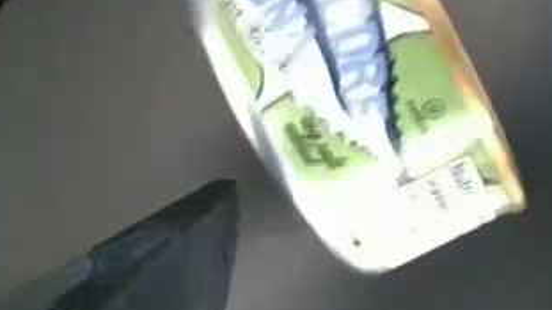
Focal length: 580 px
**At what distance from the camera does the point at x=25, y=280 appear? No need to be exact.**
The camera is 19 centimetres from the point at x=25, y=280.

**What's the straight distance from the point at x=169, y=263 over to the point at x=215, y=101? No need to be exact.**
Just about 10 centimetres.

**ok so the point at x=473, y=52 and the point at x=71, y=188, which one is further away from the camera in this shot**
The point at x=71, y=188, it's more distant.

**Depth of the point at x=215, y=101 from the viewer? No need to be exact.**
17 centimetres from the camera.

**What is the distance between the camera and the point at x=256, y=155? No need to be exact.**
Roughly 17 centimetres.

